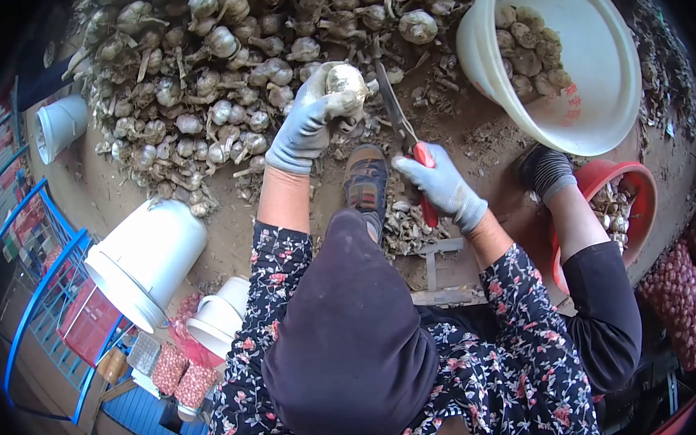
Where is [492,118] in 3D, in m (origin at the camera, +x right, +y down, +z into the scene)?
(0.278, -0.198, 0.397)

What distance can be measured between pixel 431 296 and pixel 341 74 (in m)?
0.416

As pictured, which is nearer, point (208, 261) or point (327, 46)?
point (327, 46)

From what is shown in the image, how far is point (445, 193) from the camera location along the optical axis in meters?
0.272

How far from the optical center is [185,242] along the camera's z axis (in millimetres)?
633

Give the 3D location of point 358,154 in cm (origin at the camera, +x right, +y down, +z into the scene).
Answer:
(2.1, -12.5, 48.2)

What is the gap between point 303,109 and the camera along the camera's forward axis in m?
0.248

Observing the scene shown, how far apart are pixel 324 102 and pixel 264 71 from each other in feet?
0.831

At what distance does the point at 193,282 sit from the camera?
965mm

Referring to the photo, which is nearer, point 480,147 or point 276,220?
point 276,220

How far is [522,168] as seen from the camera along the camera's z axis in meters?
0.406

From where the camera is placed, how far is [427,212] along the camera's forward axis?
1.052 feet

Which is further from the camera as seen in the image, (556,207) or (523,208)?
(523,208)

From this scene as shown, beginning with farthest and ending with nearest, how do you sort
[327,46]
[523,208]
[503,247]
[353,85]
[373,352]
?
[523,208]
[327,46]
[503,247]
[353,85]
[373,352]

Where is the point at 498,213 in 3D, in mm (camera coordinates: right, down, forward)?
(357, -16, 513)

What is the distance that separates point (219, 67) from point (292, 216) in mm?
338

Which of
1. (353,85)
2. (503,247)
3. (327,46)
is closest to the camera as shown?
(353,85)

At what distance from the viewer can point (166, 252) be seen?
1.874ft

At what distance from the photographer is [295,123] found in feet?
0.835

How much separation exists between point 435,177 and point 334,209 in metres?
0.361

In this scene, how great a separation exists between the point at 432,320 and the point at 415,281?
312 millimetres

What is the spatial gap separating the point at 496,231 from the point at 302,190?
25.0 cm

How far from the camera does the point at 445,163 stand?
11.17 inches
